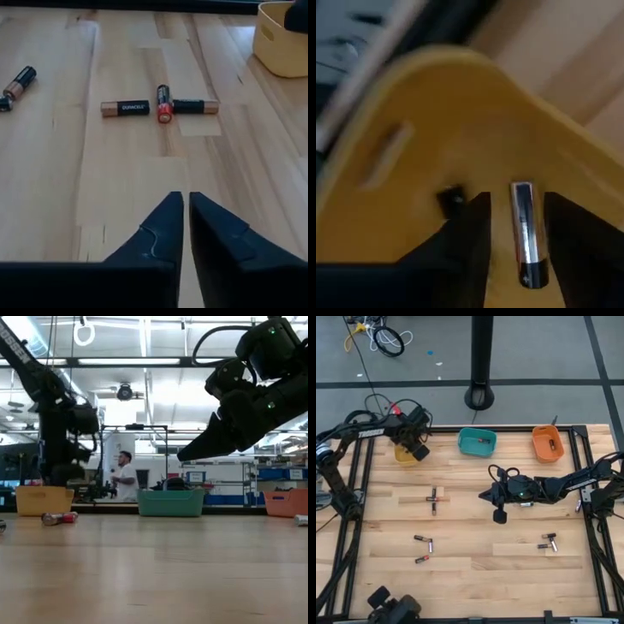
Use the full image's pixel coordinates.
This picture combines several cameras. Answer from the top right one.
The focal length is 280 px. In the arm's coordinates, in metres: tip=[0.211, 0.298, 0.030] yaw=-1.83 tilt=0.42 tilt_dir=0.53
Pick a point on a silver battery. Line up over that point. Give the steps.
Silver battery: pixel (524, 235)
Where the gripper would land: (519, 201)
Gap right in the picture ≈ 0.003 m
Gap up in the picture ≈ -0.014 m
Picture right, in the arm's axes = (cos(yaw), sin(yaw)) = (cos(-1.83), sin(-1.83)) = (-0.256, -0.967)
Picture up, in the arm's axes = (-sin(yaw), cos(yaw)) = (0.967, -0.256)
Move = gap right × picture right + gap up × picture up = 0.003 × (-0.256, -0.967) + (-0.014) × (0.967, -0.256) = (-0.014, 0.001) m
Goal = tip + move = (0.211, 0.298) + (-0.014, 0.001) = (0.197, 0.299) m
Distance to move = √((-0.014)² + 0.001²) = 0.014 m
Lined up before moving (within 0.02 m)? 0.014 < 0.02, so yes
